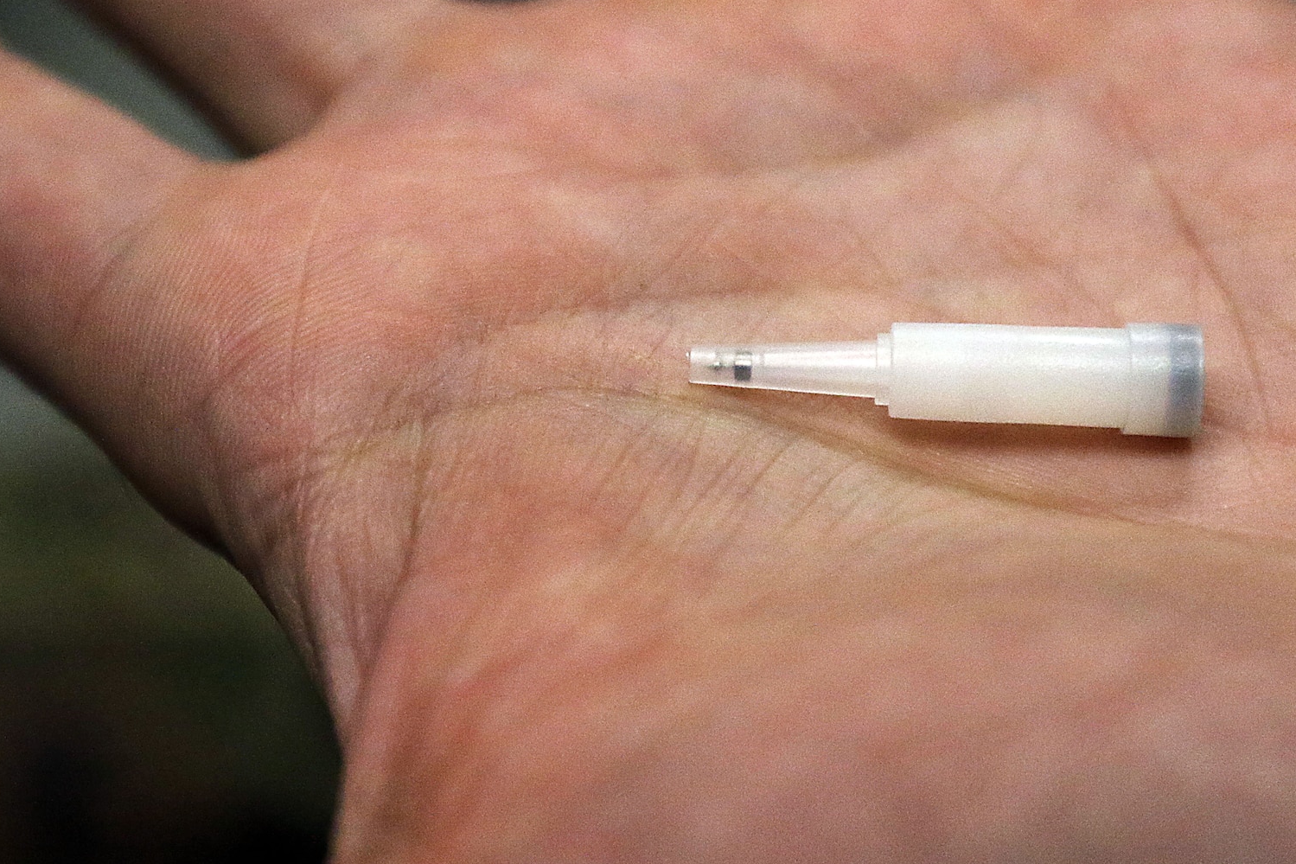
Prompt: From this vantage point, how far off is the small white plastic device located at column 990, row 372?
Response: Approximately 13.7 centimetres.

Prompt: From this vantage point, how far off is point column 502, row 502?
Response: Approximately 12.8 centimetres.

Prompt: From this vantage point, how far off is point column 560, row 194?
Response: Approximately 14.5 centimetres.

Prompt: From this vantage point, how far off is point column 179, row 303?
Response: Approximately 14.0 centimetres.

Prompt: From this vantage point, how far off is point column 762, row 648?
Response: Approximately 11.7 centimetres.

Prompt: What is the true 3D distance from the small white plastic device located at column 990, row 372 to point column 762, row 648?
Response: Approximately 3.1 centimetres.

